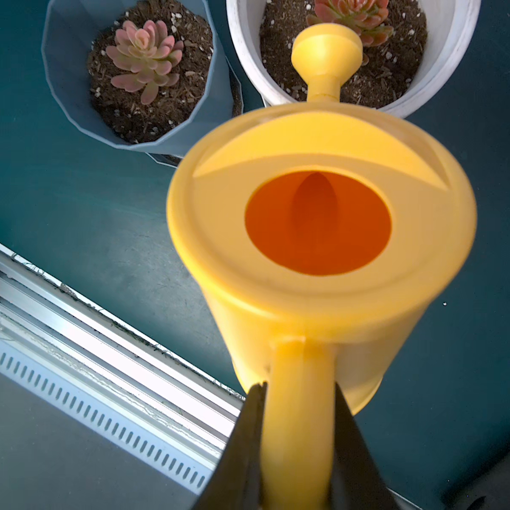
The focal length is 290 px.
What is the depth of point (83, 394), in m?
0.384
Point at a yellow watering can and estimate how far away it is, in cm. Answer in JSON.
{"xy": [347, 275], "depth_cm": 6.9}
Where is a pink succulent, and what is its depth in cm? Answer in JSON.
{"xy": [145, 52], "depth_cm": 23.8}
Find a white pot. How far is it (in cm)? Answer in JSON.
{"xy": [446, 30], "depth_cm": 20.8}
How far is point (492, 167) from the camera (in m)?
0.335
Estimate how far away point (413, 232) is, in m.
0.076
